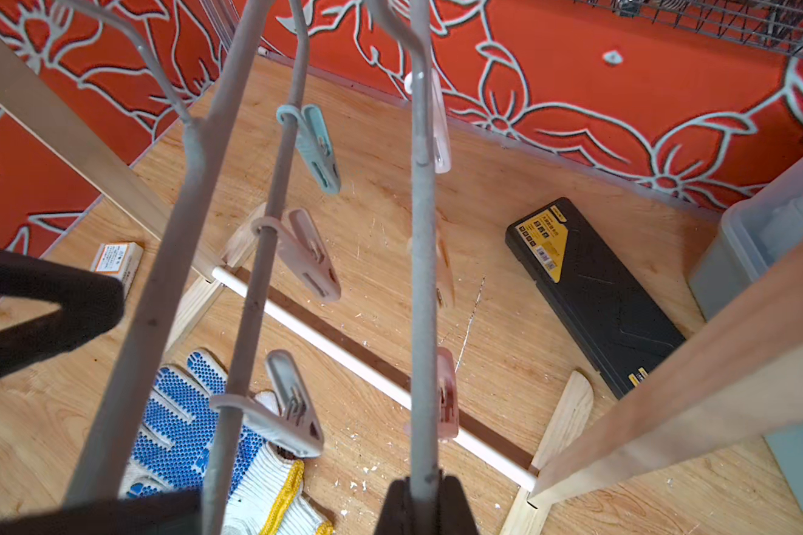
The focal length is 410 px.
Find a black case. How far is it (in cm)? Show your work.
Pixel: (621, 328)
Opposite edges: (558, 317), (624, 265)
Size in pixels = √((624 − 558)² + (317 − 265)²) = 84 px
True size ≈ 9.3 cm
Distance from the camera = focal length × true size / size in pixels = 410 × 9.3 / 84 = 45.4 cm
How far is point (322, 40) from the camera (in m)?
0.642
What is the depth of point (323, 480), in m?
0.403
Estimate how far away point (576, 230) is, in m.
0.475
